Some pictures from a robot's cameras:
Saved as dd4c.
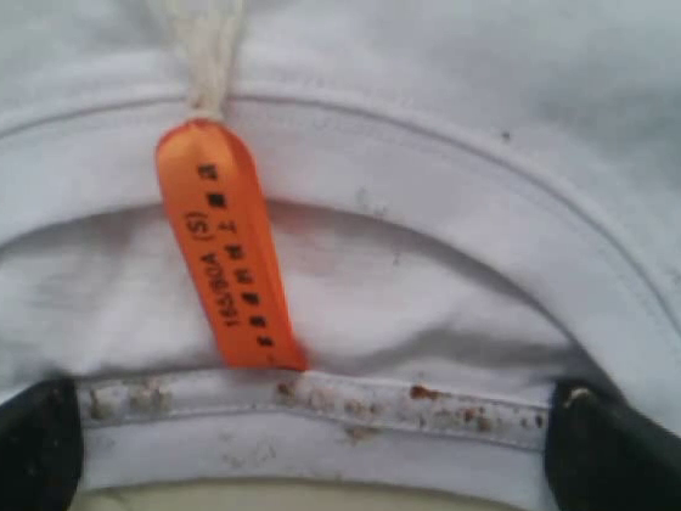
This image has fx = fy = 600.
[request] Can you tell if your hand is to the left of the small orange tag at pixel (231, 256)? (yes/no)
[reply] No.
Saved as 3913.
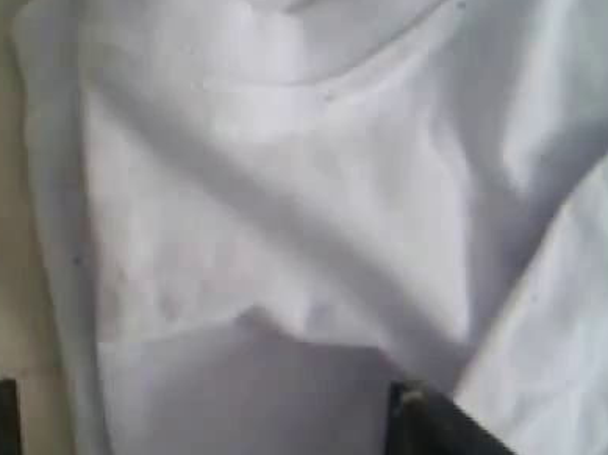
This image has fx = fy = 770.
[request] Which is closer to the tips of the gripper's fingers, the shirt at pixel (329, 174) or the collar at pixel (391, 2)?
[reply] The shirt.
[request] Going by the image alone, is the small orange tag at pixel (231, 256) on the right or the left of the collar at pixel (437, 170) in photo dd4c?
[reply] Left.
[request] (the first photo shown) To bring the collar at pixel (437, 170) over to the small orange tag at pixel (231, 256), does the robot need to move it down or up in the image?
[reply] Down.
